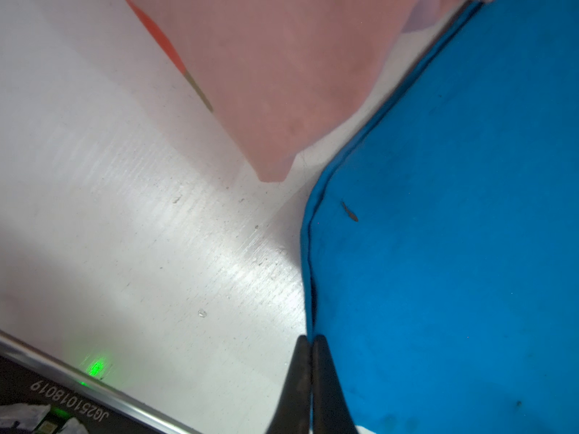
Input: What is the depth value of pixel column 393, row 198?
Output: about 13.5 centimeters
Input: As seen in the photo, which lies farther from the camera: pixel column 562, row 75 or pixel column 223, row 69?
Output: pixel column 562, row 75
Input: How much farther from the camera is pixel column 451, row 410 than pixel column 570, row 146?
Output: about 4.7 centimeters
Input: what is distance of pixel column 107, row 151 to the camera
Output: about 12.8 centimeters
